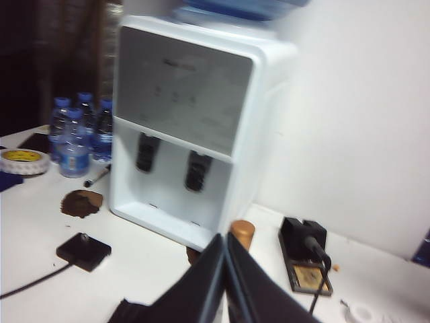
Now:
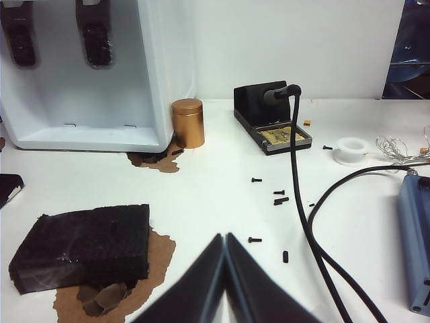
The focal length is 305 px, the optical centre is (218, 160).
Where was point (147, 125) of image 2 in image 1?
[208, 227]
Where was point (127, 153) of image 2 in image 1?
[187, 247]
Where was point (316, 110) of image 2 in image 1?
[348, 254]
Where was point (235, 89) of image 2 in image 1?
[285, 218]
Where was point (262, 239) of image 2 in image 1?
out of view
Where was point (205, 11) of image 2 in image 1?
[280, 146]
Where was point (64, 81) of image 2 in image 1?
[162, 180]
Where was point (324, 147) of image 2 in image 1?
[341, 301]
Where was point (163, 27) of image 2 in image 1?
[244, 173]
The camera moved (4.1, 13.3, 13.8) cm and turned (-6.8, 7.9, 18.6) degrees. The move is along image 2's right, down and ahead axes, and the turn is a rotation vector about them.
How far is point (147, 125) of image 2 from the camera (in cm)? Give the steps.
In image 1: (208, 227)
Lens distortion: small
With the camera's turn undone = (208, 227) rotated by (6.8, -7.9, -18.6) degrees = (183, 197)
Disparity in y = 197 - 125 = 72 px
Pixels from centre = 197 - 160 = 37 px
Depth = (focal length · move down - pixels from centre · move ahead) / disparity = (305 · 13.3 - 37 · 13.8) / 72 = (4056.5 - 510.6) / 72 = 3545.9 / 72 = 49.2 cm
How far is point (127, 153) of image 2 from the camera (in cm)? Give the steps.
In image 1: (187, 247)
Lens distortion: small
With the camera's turn undone = (187, 247) rotated by (6.8, -7.9, -18.6) degrees = (169, 223)
Disparity in y = 223 - 153 = 70 px
Pixels from centre = 223 - 160 = 63 px
Depth = (focal length · move down - pixels from centre · move ahead) / disparity = (305 · 13.3 - 63 · 13.8) / 70 = (4056.5 - 869.4) / 70 = 3187.1 / 70 = 45.5 cm
